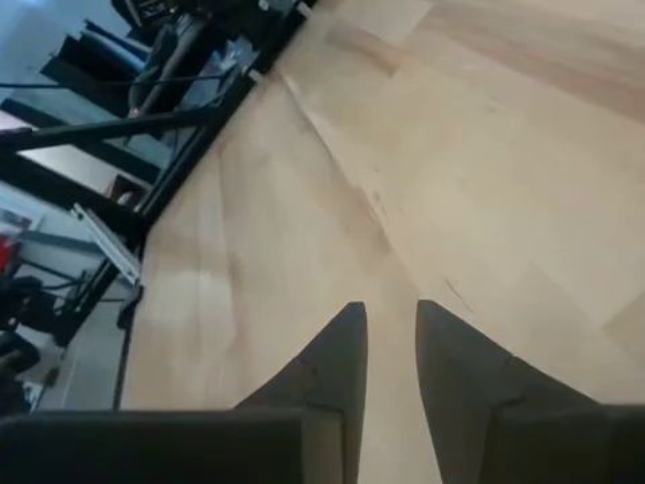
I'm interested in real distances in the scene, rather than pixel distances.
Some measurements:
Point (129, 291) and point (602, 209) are 61.1 cm apart.
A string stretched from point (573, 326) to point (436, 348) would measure 8.2 cm.
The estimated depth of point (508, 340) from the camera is 15.8 cm.
